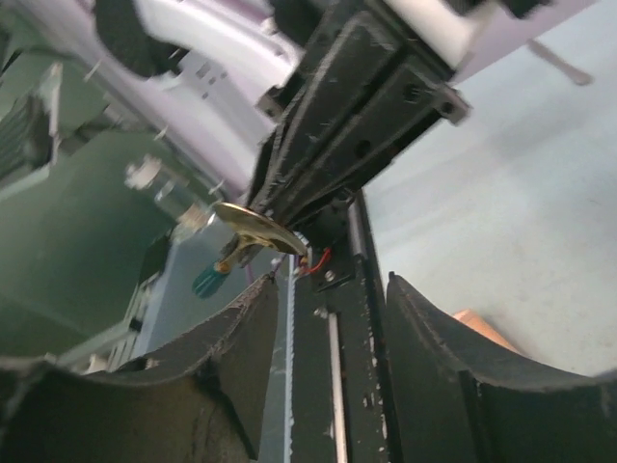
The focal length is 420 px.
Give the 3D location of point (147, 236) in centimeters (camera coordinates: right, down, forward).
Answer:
(-41.7, 1.4, 111.2)

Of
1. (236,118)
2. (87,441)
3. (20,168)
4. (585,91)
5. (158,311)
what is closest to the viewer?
(87,441)

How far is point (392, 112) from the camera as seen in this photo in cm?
18.2

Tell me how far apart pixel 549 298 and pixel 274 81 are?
1.086 ft

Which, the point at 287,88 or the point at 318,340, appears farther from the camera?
the point at 318,340

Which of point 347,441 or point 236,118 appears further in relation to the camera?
point 236,118

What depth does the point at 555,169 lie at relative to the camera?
48.6cm

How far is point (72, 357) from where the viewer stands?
0.914 meters

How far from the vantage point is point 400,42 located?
0.573 feet

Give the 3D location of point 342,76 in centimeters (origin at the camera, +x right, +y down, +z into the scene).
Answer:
(1.5, -6.8, 18.1)

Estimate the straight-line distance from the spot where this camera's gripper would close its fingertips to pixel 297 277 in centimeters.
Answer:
50.9

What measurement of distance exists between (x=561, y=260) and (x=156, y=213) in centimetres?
97.7

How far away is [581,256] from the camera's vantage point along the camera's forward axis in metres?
0.402

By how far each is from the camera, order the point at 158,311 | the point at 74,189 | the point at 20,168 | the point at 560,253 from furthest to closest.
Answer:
1. the point at 74,189
2. the point at 158,311
3. the point at 20,168
4. the point at 560,253

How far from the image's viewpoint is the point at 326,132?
7.48 inches

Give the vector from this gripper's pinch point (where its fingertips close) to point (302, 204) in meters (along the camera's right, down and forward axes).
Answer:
(-0.011, -0.030, 0.047)

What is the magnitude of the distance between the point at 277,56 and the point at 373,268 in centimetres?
33.1

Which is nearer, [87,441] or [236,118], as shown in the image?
[87,441]

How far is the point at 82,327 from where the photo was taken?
1.050 m

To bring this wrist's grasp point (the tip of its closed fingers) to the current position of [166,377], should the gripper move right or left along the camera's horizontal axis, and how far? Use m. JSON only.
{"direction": "left", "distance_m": 0.029}

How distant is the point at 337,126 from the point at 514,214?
1.231 feet

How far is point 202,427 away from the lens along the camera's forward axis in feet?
0.209

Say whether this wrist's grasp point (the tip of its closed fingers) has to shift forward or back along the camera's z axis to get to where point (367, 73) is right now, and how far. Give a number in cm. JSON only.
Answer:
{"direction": "forward", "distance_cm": 2.9}

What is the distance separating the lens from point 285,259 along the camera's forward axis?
0.705 metres

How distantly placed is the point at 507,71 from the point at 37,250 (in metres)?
1.060

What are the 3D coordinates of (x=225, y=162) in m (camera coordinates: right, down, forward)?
(-0.178, -0.149, 0.909)

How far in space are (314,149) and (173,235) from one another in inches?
36.68
